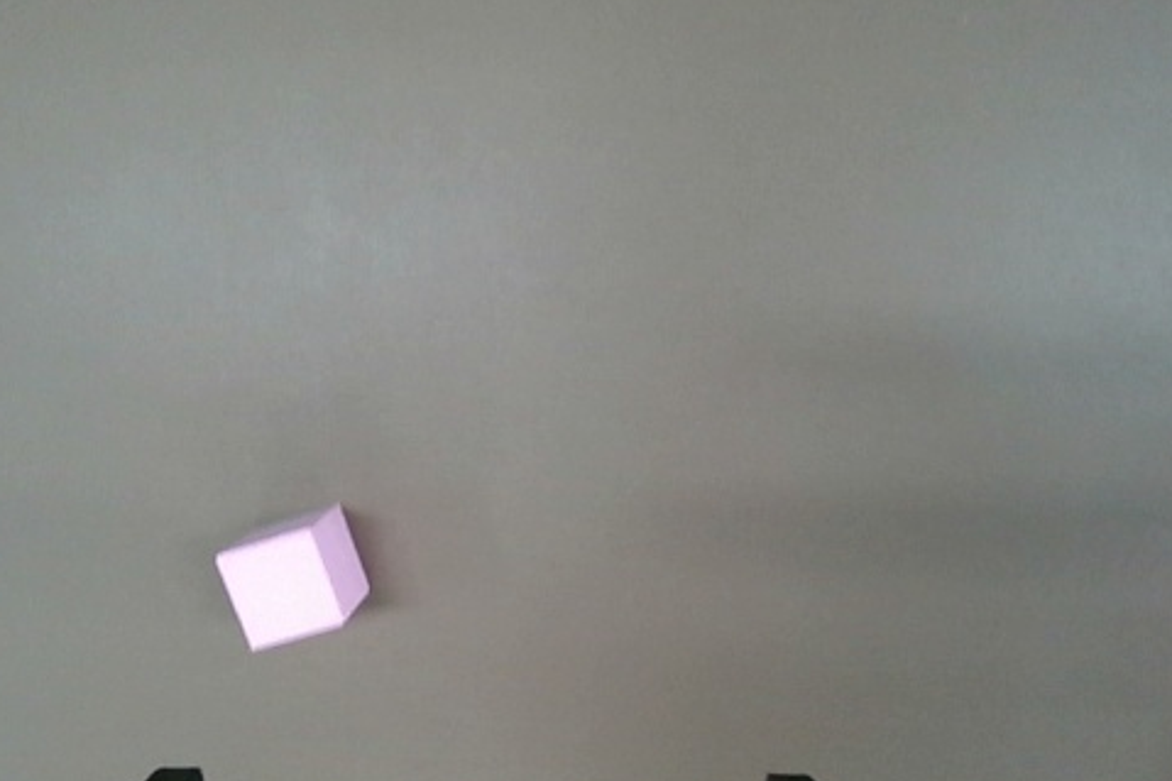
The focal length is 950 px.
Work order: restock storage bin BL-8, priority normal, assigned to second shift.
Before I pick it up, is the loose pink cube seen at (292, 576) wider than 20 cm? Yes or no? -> No.
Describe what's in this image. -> A pale pink cube sits on a plain grey surface toward the lower left, with two dark tips just showing at the bottom edge.
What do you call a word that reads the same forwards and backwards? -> It's called a palindrome, like "level".
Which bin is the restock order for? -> Bin BL-8
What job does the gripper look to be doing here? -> It's probably about to pick up the small block, though no grasp has started yet.
